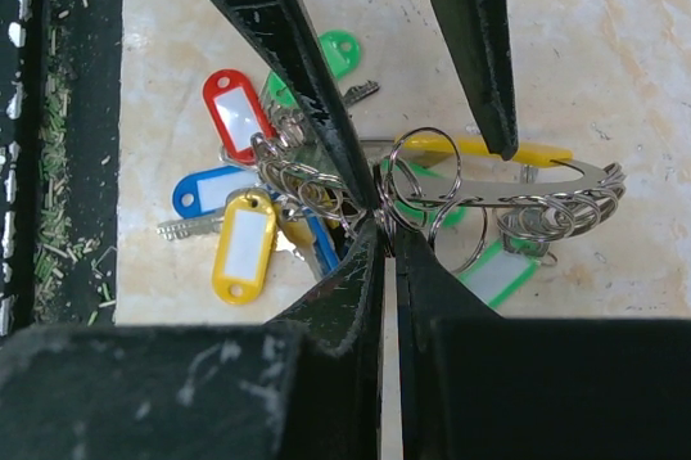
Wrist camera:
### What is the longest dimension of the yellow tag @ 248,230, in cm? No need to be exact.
5cm

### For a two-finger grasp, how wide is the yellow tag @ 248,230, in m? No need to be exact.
0.02m

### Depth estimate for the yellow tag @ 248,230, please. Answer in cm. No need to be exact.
22cm

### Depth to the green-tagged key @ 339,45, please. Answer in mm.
244mm

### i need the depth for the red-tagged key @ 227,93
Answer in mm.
234mm

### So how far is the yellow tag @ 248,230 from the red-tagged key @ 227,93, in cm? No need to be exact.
7cm

